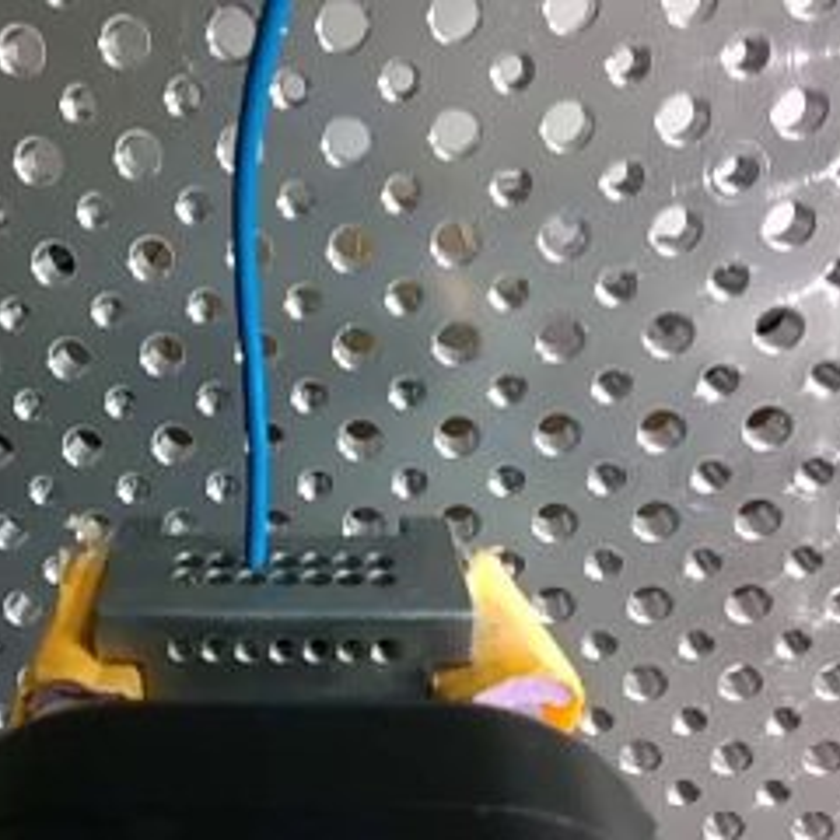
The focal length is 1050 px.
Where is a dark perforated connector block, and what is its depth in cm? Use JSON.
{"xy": [330, 624], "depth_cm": 11.3}
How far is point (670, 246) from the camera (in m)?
0.200
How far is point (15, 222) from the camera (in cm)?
21.0
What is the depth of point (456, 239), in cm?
20.6
